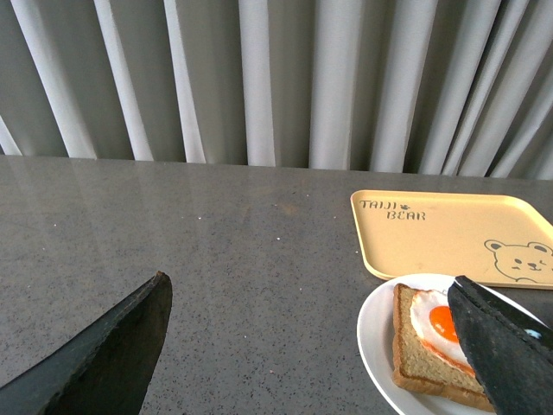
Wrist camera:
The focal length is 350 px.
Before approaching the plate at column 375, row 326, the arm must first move 9.3 centimeters right and 20.7 centimeters down.
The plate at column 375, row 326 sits 35.0 centimeters from the camera.
